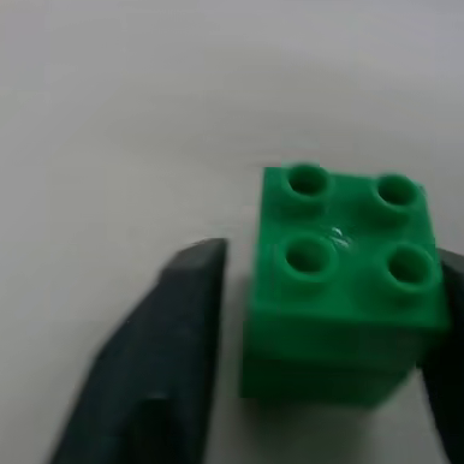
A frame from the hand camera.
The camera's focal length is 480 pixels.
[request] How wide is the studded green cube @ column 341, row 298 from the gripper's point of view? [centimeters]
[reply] about 3cm
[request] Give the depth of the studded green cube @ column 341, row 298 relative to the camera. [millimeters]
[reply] about 76mm
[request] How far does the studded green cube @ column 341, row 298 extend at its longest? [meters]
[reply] about 0.04m
